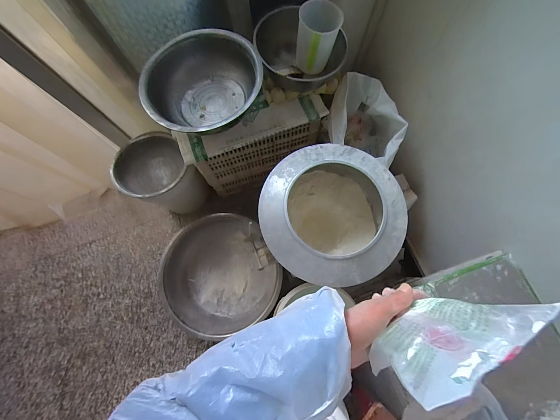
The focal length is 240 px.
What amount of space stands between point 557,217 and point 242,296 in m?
1.150

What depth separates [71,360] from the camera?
1137 millimetres

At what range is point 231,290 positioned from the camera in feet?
4.088

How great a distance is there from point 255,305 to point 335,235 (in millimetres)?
651

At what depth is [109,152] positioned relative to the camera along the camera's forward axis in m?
1.293

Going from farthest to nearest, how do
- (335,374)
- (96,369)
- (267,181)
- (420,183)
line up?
1. (96,369)
2. (420,183)
3. (267,181)
4. (335,374)

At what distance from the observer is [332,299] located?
0.937 feet

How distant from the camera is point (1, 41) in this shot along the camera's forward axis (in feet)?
2.045

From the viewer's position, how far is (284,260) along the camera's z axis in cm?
56.5

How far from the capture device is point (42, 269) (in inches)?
48.80

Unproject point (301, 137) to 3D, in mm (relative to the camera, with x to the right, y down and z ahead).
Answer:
(81, -279, 940)

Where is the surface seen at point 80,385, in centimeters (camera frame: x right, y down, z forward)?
(-90.7, 79.8, 111.6)

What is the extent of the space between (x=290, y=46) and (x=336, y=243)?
2.203ft

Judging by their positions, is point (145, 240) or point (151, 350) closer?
point (151, 350)

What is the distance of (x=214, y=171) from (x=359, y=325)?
84.0 centimetres

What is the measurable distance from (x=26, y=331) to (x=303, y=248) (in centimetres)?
148.2

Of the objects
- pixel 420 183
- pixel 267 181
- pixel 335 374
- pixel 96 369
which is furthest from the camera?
pixel 96 369

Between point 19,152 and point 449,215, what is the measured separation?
1.772 m

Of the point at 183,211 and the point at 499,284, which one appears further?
the point at 183,211

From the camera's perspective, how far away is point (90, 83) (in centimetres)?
84.1

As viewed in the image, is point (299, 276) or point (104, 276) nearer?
point (299, 276)

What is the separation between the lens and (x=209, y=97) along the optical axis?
766 mm

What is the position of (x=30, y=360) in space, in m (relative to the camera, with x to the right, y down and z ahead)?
(-1.160, 0.700, 1.138)
